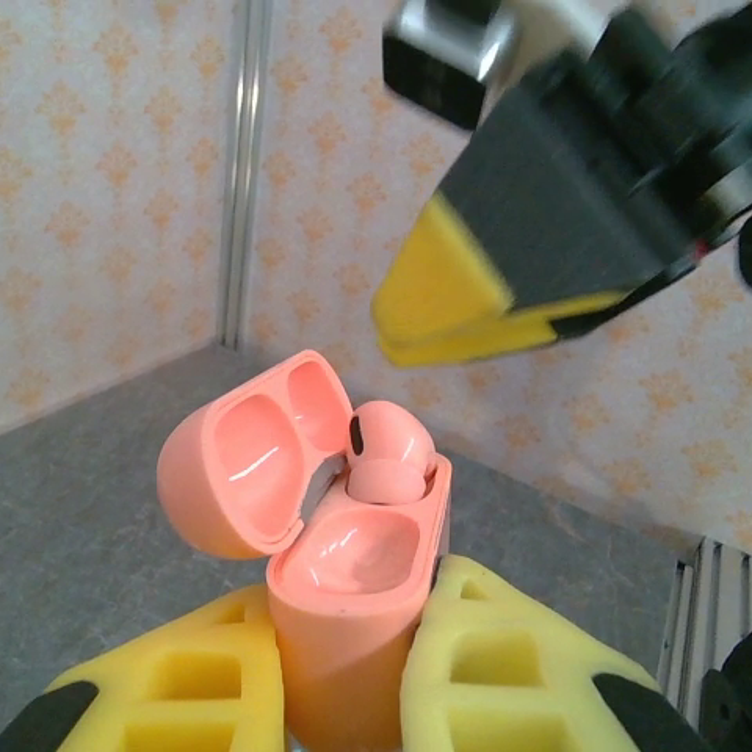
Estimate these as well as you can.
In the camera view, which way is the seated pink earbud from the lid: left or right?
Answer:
Right
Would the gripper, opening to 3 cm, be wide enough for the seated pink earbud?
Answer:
Yes
